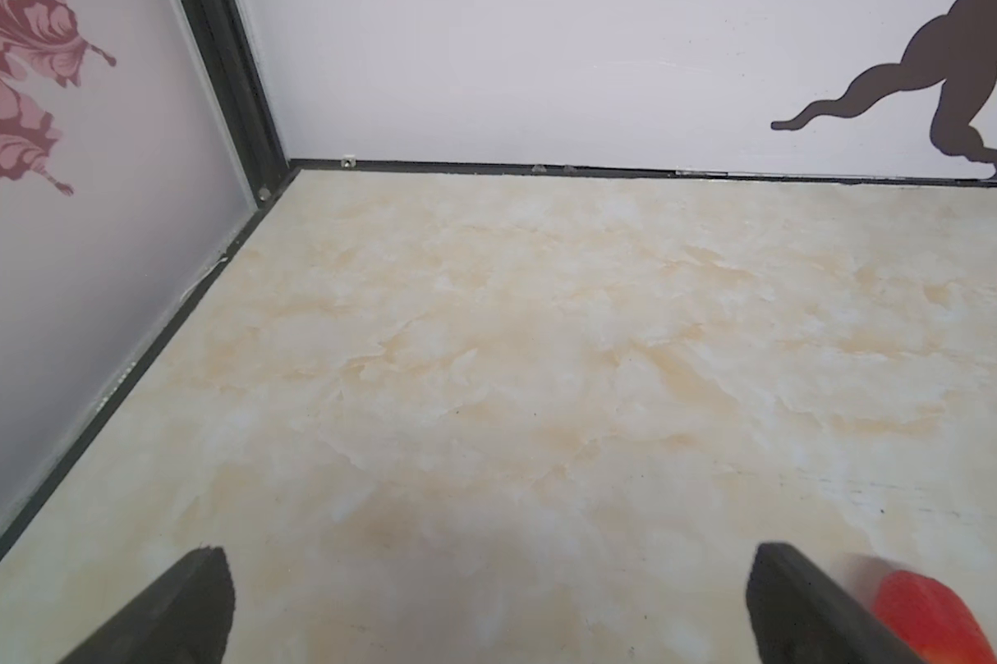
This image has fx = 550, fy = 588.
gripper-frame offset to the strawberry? Approximately 15.1 cm to the right, 9.3 cm down and 4.8 cm forward.
